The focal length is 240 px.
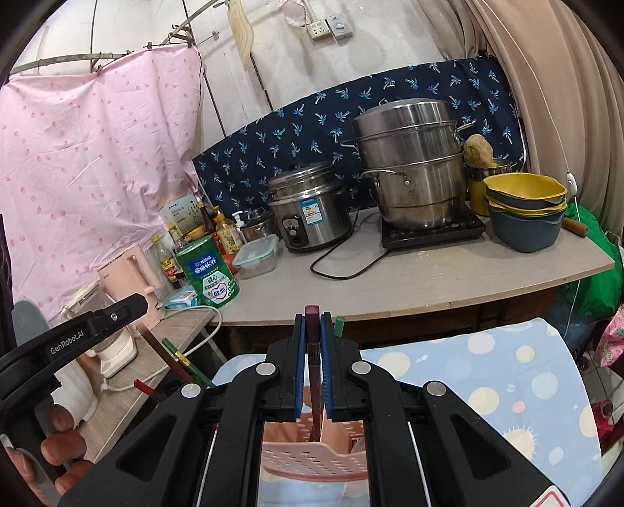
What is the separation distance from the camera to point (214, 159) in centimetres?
101.4

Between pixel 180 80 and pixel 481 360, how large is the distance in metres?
1.464

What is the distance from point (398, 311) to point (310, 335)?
34.9 cm

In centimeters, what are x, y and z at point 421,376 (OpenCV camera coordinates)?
(16.2, 17.3, 30.9)

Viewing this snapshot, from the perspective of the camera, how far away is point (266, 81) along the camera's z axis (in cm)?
86.3

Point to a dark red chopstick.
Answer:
(312, 351)

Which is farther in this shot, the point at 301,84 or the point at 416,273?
the point at 301,84

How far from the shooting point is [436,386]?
0.066m

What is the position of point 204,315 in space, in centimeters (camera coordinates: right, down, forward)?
(-28.6, 14.0, 57.6)

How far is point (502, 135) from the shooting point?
0.549m

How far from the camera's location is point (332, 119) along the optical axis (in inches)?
31.38

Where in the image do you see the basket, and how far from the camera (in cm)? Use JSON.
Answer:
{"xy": [312, 464], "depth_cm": 17.9}

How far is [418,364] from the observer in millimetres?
332

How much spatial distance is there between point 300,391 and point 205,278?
0.609 metres

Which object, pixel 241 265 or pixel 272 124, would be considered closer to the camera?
pixel 241 265

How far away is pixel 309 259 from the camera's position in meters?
0.745

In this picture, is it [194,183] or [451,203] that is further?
[194,183]

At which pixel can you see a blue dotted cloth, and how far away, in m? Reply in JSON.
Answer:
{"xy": [507, 374], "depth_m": 0.236}

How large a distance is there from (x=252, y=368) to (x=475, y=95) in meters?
0.994

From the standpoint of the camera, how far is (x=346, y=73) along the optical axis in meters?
0.776
